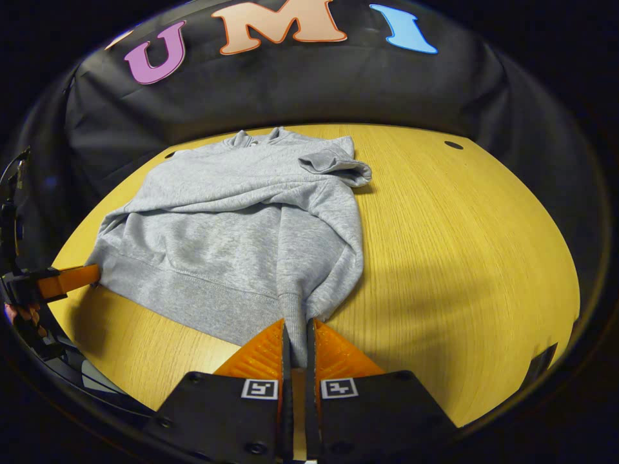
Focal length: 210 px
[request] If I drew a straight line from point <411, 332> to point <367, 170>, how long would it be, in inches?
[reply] 8.1 in
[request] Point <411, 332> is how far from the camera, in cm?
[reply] 12.8 cm
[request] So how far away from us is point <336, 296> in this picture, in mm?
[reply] 150 mm
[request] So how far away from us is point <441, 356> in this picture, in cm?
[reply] 10.7 cm
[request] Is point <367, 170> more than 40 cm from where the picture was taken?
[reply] no
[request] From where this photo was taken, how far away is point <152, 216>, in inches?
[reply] 9.8 in
